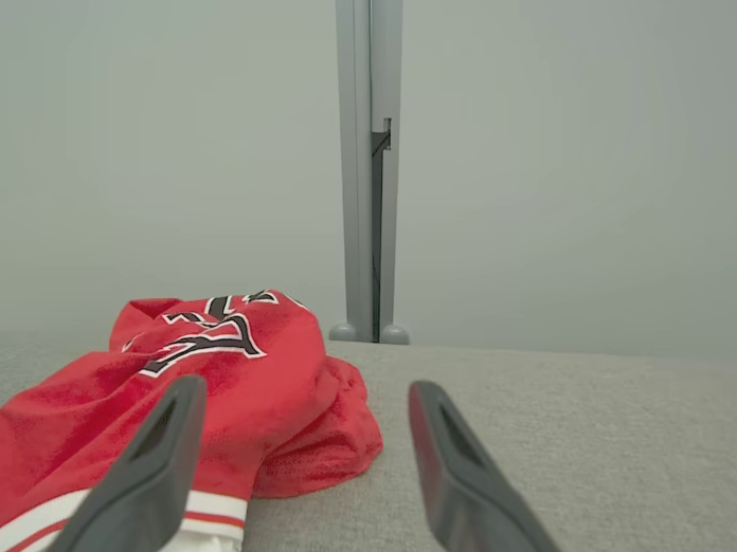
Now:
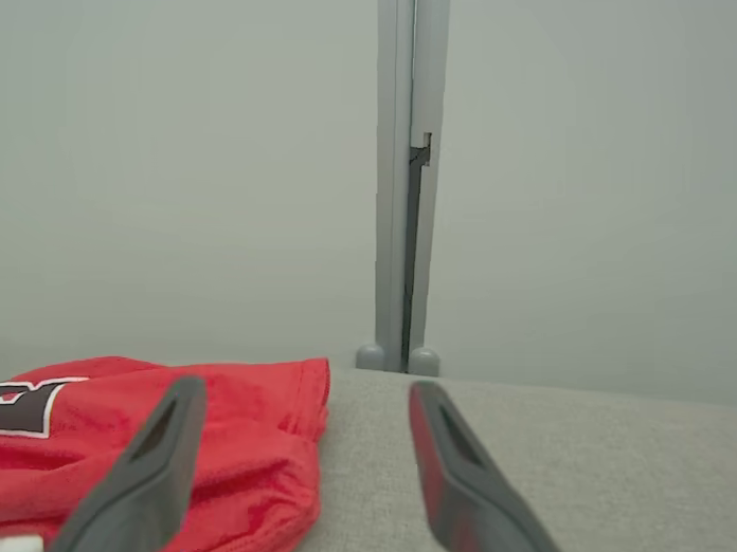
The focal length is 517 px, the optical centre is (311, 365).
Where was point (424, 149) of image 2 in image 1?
[384, 135]
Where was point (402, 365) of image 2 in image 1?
[374, 340]
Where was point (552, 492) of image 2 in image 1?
[492, 434]
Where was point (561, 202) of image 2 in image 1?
[515, 183]
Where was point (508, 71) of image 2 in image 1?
[459, 59]
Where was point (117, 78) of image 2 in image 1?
[87, 75]
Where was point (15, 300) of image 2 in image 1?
out of view
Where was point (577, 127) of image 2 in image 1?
[526, 111]
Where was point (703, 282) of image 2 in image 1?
[649, 254]
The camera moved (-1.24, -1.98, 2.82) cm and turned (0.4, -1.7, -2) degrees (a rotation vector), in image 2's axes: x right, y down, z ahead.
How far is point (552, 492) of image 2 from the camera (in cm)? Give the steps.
Match in image 1: (492, 434)
Lens distortion: small
Corrected for the turn = (492, 434) rotated by (-0.4, 1.7, 2) degrees = (507, 445)
Parallax in y = 445 - 492 = -47 px
Pixels from centre = 445 - 365 = 80 px
Depth = (focal length · move down - pixels from centre · move ahead) / parallax = (517 · (-1.98) - 80 · 2.82) / (-47) = (-1023.66 - 225.6) / (-47) = -1249.26 / (-47) = 26.6 cm
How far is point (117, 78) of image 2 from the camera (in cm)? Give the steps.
Match in image 1: (87, 75)
Lens distortion: small
Corrected for the turn = (87, 75) rotated by (-0.4, 1.7, 2) degrees = (116, 76)
Parallax in y = 76 - 78 = -2 px, too small to triangulate
Depth by eye ≈ 60.2 cm
